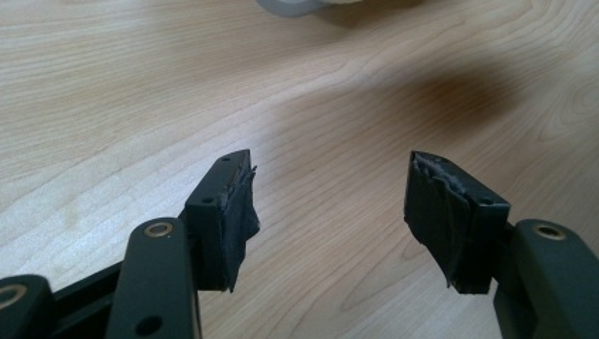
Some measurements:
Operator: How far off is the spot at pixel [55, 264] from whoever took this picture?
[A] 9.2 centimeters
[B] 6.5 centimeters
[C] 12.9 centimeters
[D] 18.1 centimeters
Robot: C
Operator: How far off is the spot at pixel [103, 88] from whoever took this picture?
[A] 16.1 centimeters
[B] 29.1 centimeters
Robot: A
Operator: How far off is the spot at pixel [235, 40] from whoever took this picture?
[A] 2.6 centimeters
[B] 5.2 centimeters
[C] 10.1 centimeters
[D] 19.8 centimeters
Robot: D
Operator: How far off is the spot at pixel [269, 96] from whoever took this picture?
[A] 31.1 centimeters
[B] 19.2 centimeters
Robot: B
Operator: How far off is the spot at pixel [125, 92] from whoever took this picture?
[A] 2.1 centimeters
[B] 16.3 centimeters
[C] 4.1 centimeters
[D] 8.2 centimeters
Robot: B
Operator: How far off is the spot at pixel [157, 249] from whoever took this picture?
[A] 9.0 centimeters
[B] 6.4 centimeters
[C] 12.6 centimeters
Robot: B
